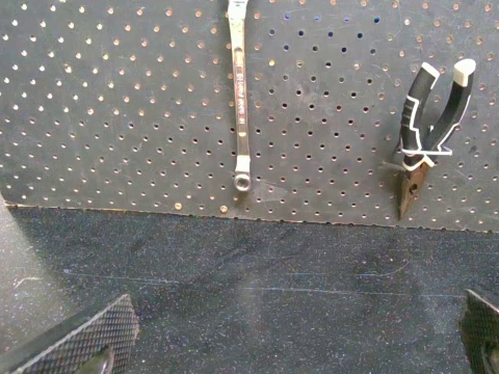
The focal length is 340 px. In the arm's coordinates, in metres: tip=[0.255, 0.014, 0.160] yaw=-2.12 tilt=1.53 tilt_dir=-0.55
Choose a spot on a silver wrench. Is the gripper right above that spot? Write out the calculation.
Silver wrench: pixel (237, 24)
Where the gripper would land: below the picture
Error right in the picture ≈ -0.060 m
Error up in the picture ≈ 0.230 m
Picture right, in the arm's axes = (cos(yaw), sin(yaw)) = (cos(-2.12), sin(-2.12)) = (-0.522, -0.853)
Picture up, in the arm's axes = (-sin(yaw), cos(yaw)) = (0.853, -0.522)
Move = error right × picture right + error up × picture up = -0.060 × (-0.522, -0.853) + 0.230 × (0.853, -0.522) = (0.228, -0.069) m
Target = tip + move = (0.255, 0.014) + (0.228, -0.069) = (0.483, -0.055) m
Distance to move = √(0.228² + (-0.069)²) = 0.238 m
Lined up (within 0.02 m)? 0.238 ≥ 0.02, so no
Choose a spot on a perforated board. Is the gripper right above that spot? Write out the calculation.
Perforated board: pixel (99, 78)
Where the gripper would land: below the picture
Error right in the picture ≈ -0.200 m
Error up in the picture ≈ 0.252 m
Picture right, in the arm's axes = (cos(yaw), sin(yaw)) = (cos(-2.12), sin(-2.12)) = (-0.522, -0.853)
Picture up, in the arm's axes = (-sin(yaw), cos(yaw)) = (0.853, -0.522)
Move = error right × picture right + error up × picture up = -0.200 × (-0.522, -0.853) + 0.252 × (0.853, -0.522) = (0.319, 0.039) m
Target = tip + move = (0.255, 0.014) + (0.319, 0.039) = (0.574, 0.053) m
Distance to move = √(0.319² + 0.039²) = 0.321 m
Lined up (within 0.02 m)? 0.321 ≥ 0.02, so no
